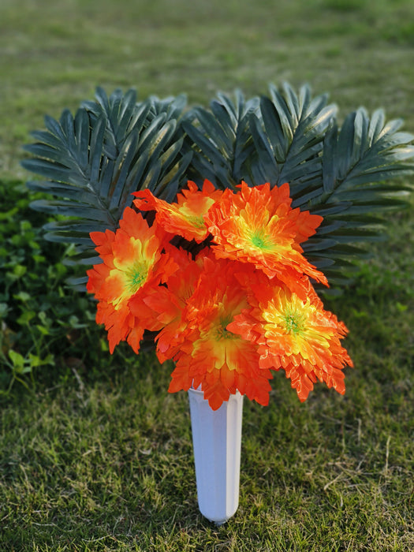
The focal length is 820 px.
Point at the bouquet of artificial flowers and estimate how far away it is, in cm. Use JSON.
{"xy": [220, 292], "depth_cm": 103.3}
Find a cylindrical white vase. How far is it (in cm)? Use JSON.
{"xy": [217, 455], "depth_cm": 122.5}
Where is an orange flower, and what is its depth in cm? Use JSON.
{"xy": [218, 342], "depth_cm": 102.3}
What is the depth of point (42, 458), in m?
1.454
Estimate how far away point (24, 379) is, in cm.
162.5
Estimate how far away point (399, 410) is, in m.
1.552
